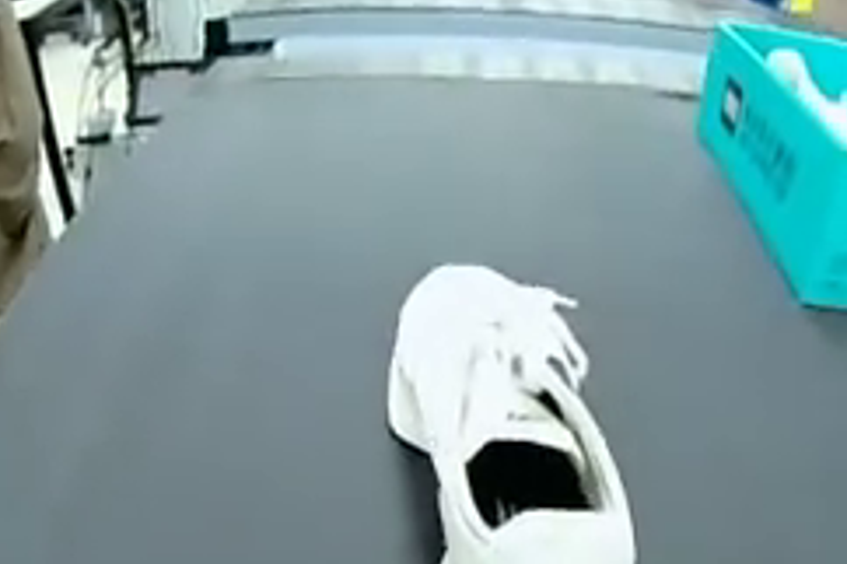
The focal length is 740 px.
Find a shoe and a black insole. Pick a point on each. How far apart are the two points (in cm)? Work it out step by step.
Shoe: at (488, 366), depth ≈ 35.9 cm
Black insole: at (519, 478), depth ≈ 34.8 cm
Offset in the image plane ≈ 5.6 cm
Depth offset = 35.9 − 34.8 = 1.1 cm
Straight-line distance = √(offset in the image plane² + depth offset²) = √(5.6² + 1.1²) = 5.7 cm
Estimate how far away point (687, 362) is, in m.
0.506
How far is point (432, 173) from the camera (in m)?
0.685
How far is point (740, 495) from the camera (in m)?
0.421
